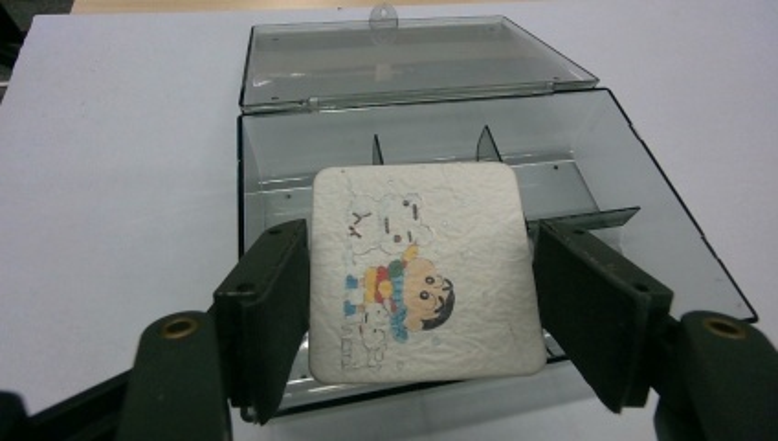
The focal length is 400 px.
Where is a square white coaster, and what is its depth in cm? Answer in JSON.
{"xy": [424, 300], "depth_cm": 9.1}
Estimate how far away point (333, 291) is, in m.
0.092
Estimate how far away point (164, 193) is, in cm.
20.1
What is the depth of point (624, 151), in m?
0.194
